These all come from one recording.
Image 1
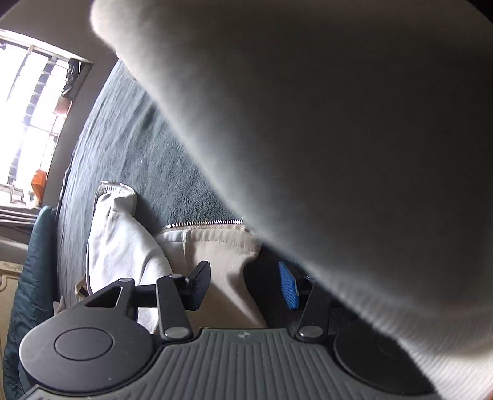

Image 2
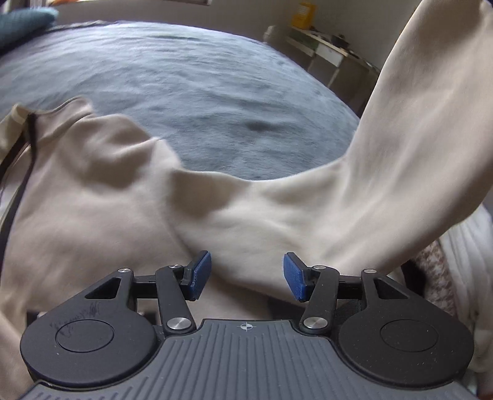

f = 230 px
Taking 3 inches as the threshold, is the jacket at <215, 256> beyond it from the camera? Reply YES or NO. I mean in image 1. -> YES
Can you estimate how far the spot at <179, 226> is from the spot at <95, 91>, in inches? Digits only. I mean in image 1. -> 76.5
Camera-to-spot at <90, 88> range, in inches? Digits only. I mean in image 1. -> 54.0
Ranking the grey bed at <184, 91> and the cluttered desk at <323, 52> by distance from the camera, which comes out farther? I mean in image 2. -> cluttered desk
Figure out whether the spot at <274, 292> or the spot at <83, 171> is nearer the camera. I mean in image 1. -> spot at <274, 292>
